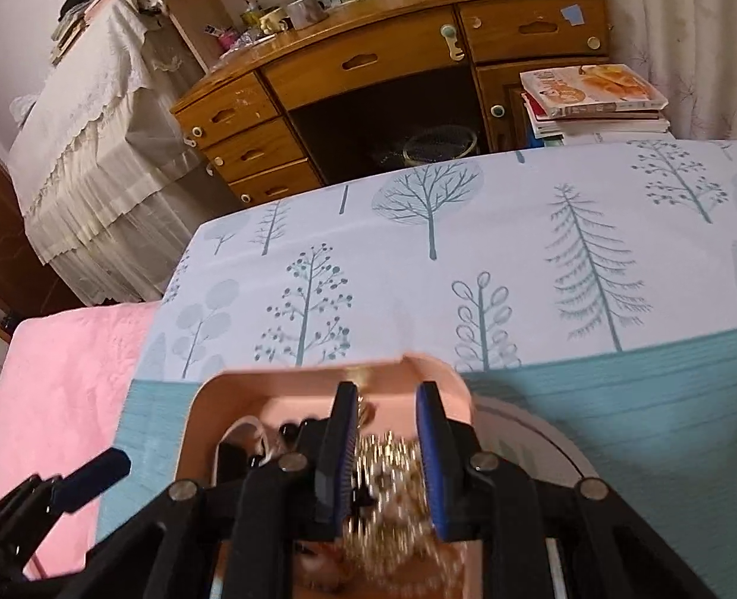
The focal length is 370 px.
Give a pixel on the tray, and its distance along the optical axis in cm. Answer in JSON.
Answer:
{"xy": [200, 416], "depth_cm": 21.0}

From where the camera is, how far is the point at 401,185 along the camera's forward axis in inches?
12.57

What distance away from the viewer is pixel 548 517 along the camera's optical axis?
6.1 cm

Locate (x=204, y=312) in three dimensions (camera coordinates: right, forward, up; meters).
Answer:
(-0.161, 0.332, -0.013)

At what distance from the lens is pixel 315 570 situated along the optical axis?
14.6 cm

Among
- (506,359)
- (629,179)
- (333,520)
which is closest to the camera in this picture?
(333,520)

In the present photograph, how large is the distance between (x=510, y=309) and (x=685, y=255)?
138mm

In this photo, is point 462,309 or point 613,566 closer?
point 613,566

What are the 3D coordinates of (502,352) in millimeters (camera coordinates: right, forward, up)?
(78, 201, -31)

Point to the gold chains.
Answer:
(391, 506)

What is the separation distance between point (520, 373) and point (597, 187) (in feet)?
0.550

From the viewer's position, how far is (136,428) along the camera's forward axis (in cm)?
28.6

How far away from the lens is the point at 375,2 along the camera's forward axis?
737mm

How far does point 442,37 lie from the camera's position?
628mm

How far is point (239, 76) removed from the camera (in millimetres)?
768

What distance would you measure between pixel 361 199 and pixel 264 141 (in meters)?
0.774

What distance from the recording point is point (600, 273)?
0.200 meters

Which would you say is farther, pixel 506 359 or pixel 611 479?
pixel 506 359

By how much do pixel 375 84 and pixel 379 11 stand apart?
19.0 centimetres
